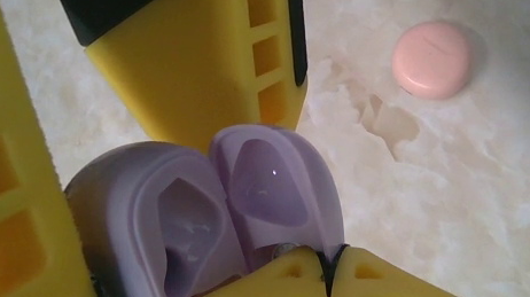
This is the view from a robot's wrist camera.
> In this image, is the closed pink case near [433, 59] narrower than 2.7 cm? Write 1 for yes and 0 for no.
0
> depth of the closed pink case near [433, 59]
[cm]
27.1 cm.
